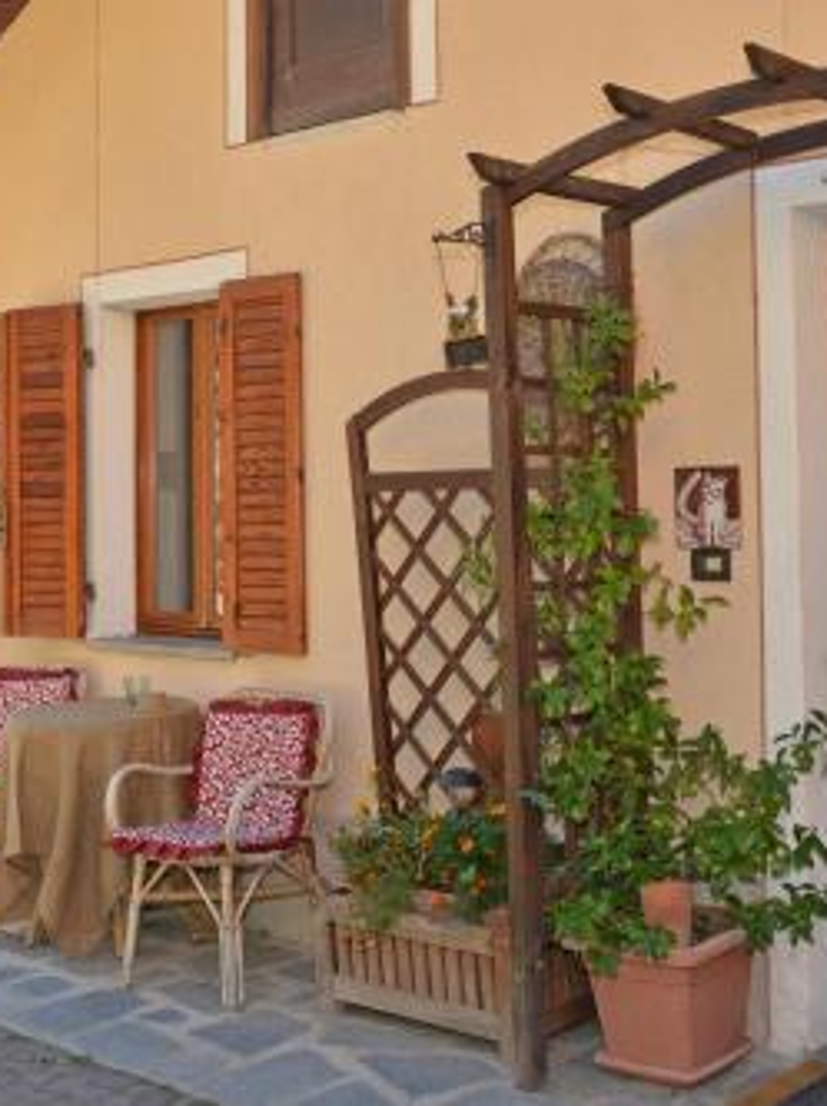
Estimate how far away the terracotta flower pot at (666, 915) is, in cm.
410.2
